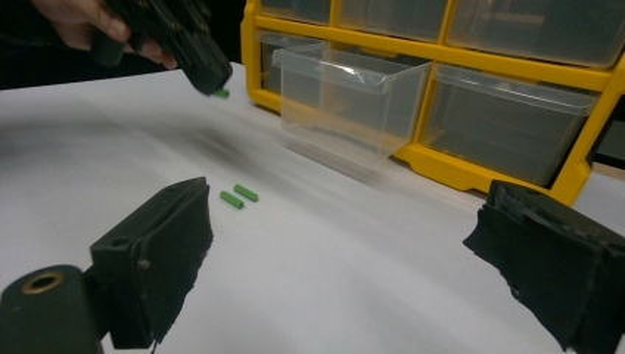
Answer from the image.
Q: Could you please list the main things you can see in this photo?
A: A storage cabinet with drawers, small green sticks, a white tabletop, dark gripper jaws and a hand with a black tool.
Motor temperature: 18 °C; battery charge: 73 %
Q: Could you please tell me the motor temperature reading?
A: 18 °C
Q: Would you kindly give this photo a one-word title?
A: Sorting
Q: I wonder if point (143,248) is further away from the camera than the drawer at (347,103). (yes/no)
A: no
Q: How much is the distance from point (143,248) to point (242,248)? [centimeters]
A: 15.7 cm
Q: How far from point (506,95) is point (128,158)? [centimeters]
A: 34.2 cm
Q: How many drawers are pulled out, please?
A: Just one
